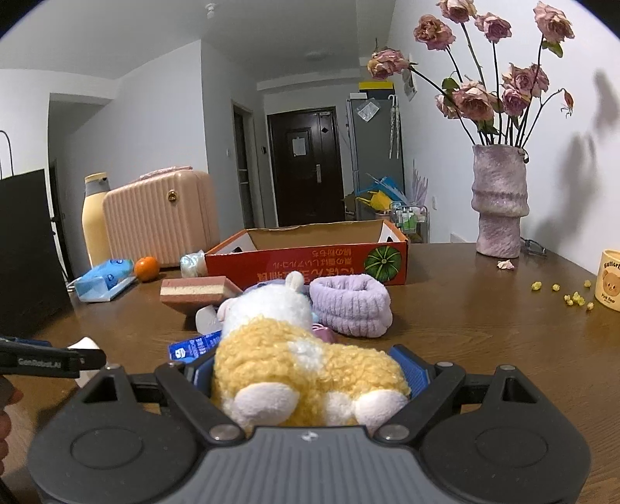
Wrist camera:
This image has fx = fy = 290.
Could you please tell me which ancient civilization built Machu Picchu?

The Inca

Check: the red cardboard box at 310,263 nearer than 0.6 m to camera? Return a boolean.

true

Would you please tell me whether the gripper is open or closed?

Open, around something soft

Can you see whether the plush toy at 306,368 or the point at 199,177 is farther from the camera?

point at 199,177

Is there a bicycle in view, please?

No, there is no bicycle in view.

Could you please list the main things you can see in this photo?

I can see a yellow and white plush toy, a fuzzy lavender band, a red cardboard box, a pink case, an orange fruit, a vase of pink flowers and a yellow mug on a wooden table.

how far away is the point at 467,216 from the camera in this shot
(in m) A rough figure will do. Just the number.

1.2

